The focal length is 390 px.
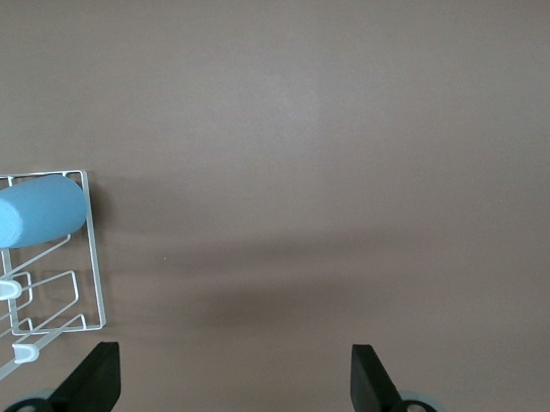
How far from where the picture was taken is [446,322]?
1.815 feet

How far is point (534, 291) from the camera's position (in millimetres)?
549

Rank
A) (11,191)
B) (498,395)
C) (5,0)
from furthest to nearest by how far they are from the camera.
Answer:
(498,395) → (5,0) → (11,191)

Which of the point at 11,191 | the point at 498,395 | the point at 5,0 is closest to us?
the point at 11,191

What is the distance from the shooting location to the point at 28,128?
20.61 inches

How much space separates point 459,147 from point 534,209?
13.3 centimetres

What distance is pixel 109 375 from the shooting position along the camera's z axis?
140 millimetres

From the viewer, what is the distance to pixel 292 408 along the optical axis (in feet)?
1.86

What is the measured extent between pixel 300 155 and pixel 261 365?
0.993 ft

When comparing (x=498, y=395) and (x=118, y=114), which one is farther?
(x=498, y=395)

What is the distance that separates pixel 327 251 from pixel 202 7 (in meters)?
0.36

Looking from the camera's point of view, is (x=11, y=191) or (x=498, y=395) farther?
(x=498, y=395)

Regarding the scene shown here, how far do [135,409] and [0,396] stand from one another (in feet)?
0.67

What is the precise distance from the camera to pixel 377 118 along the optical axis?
523 millimetres

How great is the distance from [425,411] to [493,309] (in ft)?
1.74

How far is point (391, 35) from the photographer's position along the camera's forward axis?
0.51m

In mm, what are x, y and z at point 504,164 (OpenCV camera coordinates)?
(307, -56, 530)

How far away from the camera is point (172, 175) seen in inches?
20.90

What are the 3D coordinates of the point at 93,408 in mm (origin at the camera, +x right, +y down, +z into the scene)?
(-60, 67, 126)

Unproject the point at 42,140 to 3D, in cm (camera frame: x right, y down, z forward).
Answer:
(-32.0, -9.1, 52.5)

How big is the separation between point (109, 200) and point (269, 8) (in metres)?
0.34

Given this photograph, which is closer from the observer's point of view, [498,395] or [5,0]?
[5,0]

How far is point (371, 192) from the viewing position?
534 mm
